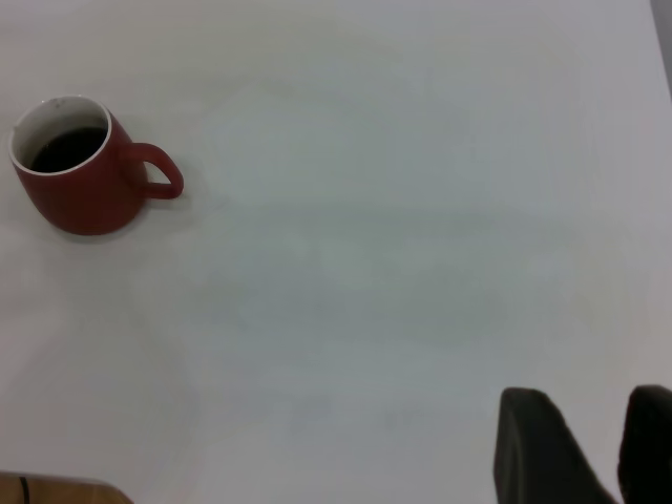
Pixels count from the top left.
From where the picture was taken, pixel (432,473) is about 47 centimeters away.
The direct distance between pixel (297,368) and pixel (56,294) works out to 22 centimeters.
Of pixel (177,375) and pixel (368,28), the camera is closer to pixel (177,375).
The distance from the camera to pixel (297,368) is 51 centimeters.
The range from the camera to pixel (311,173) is 61 centimeters.
